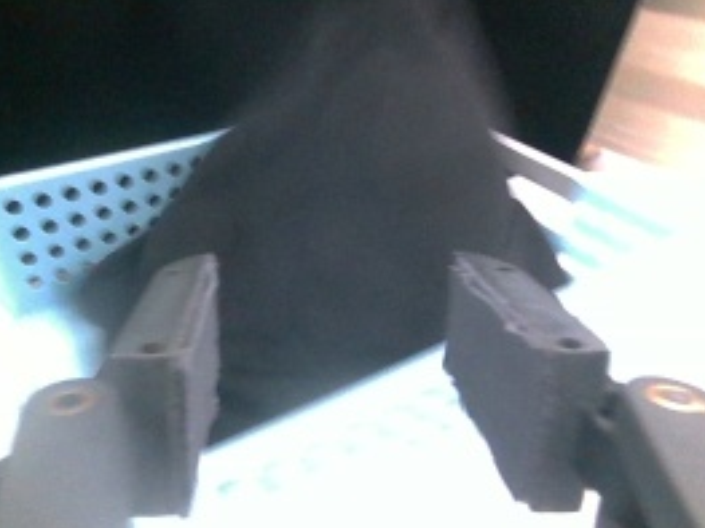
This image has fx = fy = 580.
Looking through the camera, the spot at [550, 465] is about 8 centimetres away.
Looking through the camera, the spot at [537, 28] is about 117 centimetres away.
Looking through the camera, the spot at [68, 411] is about 6 centimetres away.
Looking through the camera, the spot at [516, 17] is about 118 centimetres away.
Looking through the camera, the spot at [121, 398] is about 7 centimetres away.
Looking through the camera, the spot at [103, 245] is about 33 centimetres away.
